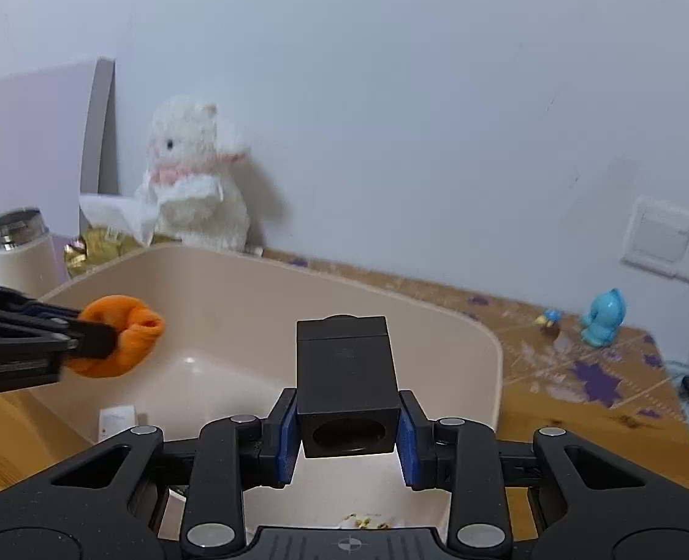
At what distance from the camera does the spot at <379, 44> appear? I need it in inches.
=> 20.4 in
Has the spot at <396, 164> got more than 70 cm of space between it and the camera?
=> no
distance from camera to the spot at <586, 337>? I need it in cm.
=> 51.3 cm
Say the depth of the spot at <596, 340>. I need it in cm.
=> 50.2 cm
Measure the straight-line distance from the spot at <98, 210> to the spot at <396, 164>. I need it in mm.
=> 383 mm
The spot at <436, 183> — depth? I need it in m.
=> 0.573 m
